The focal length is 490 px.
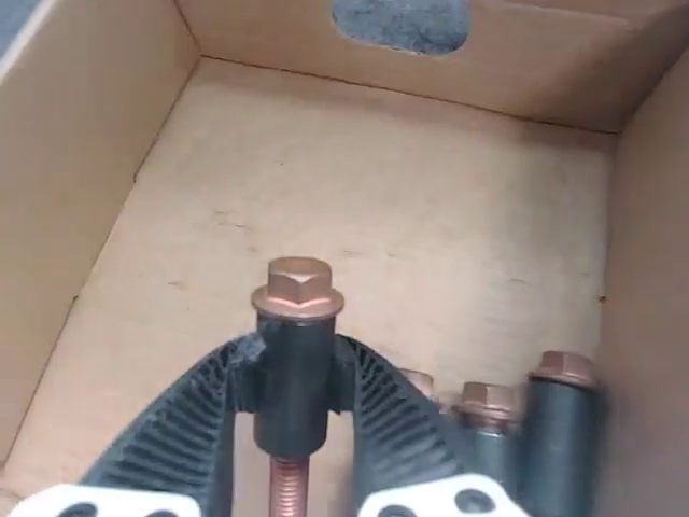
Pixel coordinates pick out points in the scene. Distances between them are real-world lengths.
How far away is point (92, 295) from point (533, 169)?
182 mm

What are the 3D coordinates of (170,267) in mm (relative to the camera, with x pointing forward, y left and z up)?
(193, 66, -7)

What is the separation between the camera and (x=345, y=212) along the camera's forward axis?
0.635 feet

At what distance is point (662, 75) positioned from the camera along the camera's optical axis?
6.66 inches

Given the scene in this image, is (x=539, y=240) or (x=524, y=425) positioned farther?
(x=539, y=240)

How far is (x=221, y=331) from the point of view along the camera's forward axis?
7.17 inches

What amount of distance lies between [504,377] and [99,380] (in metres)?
0.15

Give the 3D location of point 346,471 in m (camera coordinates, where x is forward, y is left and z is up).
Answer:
(0.163, -0.003, -0.074)

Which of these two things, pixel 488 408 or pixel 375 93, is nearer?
pixel 488 408

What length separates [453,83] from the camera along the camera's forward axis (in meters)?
0.20

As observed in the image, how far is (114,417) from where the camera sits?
178 mm

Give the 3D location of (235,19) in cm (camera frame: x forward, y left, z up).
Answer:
(20.9, 4.3, 9.7)

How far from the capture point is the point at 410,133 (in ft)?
0.68

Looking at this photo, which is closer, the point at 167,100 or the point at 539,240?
the point at 539,240

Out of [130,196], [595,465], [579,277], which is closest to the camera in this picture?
[595,465]

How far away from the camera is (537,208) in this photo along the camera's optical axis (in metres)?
0.19

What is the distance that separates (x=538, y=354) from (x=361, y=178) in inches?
3.67

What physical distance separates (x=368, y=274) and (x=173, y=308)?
0.08 meters

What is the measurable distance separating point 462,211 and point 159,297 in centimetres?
12.2

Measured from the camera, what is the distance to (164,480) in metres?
0.08

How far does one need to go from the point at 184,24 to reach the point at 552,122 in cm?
16.5

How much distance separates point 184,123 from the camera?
0.22 meters

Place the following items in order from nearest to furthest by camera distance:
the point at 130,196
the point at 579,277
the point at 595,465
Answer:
the point at 595,465 < the point at 579,277 < the point at 130,196
